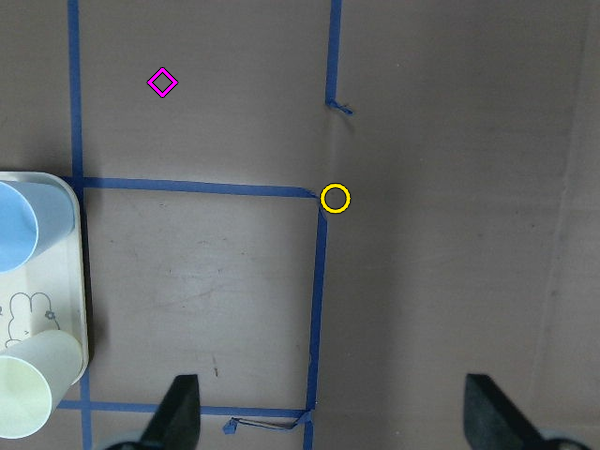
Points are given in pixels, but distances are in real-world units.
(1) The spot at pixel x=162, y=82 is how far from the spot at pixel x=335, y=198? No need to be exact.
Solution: 20 cm
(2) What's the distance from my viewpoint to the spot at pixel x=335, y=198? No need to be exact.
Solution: 43 cm
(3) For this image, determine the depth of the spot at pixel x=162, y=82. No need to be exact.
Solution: 41 cm
